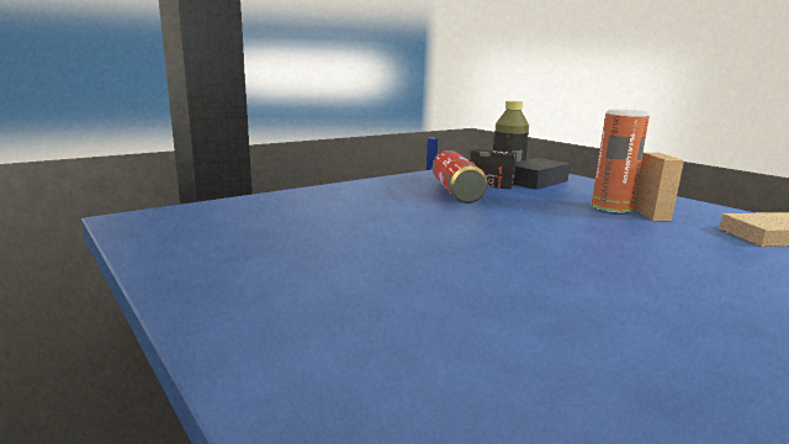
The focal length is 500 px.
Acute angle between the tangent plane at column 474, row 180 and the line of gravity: 0 deg
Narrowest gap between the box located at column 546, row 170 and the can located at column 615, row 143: 10.2 cm
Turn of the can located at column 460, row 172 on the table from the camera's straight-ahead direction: 8 deg
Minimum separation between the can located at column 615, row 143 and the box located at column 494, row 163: 12.8 cm
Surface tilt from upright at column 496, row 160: 1 deg
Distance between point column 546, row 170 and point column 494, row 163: 8.6 cm
